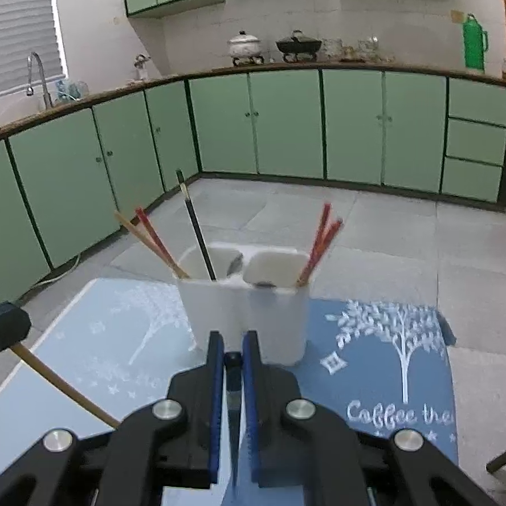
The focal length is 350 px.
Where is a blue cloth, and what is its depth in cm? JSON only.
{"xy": [131, 363], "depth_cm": 43.5}
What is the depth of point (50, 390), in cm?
40.1
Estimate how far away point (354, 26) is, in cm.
191.3
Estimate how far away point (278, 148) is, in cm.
216.5
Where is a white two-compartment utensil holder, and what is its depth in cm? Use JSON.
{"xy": [254, 294], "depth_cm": 35.3}
